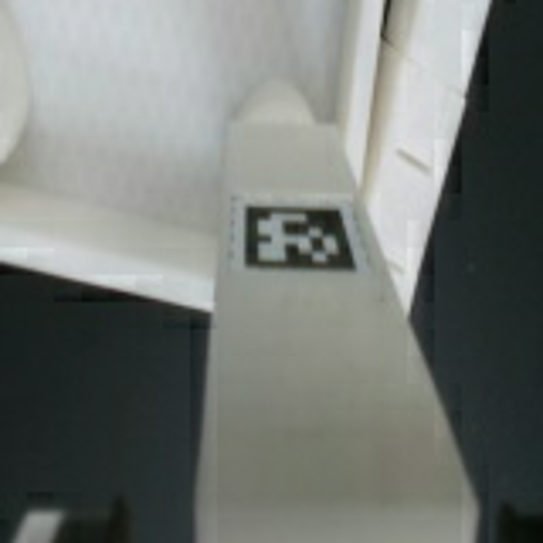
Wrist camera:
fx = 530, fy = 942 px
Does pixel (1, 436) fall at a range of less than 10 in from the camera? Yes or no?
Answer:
yes
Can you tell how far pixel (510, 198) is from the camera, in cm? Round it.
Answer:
20
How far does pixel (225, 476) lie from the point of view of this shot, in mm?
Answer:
61
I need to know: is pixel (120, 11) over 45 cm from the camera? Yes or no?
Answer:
no
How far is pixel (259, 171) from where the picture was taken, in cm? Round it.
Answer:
13
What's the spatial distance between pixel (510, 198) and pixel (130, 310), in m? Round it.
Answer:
0.15
